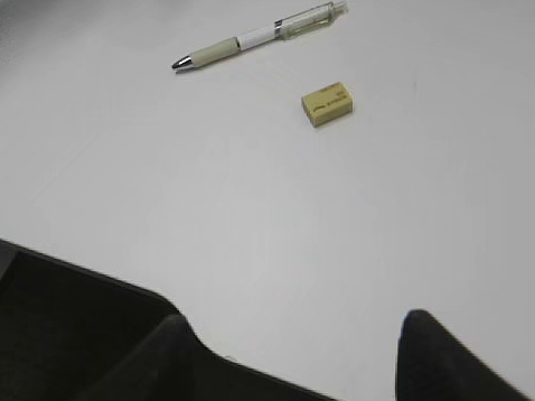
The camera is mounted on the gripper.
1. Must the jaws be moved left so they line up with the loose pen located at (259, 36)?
Yes.
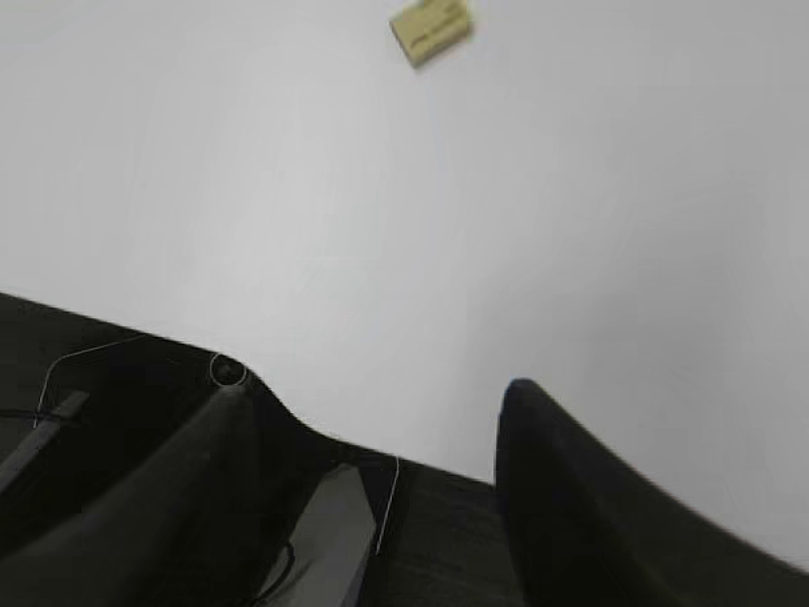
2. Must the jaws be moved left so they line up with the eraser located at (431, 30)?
No.
